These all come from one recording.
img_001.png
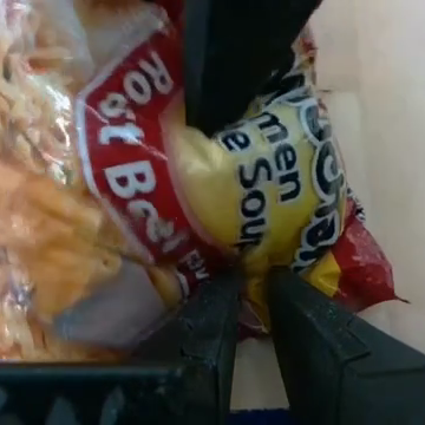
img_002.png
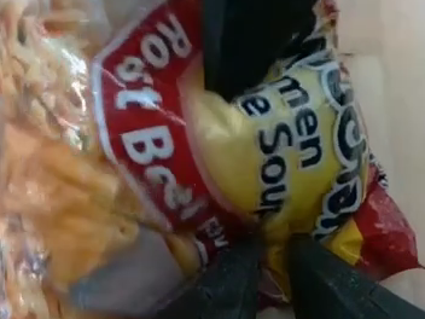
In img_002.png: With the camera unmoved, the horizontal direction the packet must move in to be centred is right.
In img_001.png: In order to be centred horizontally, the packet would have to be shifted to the right.
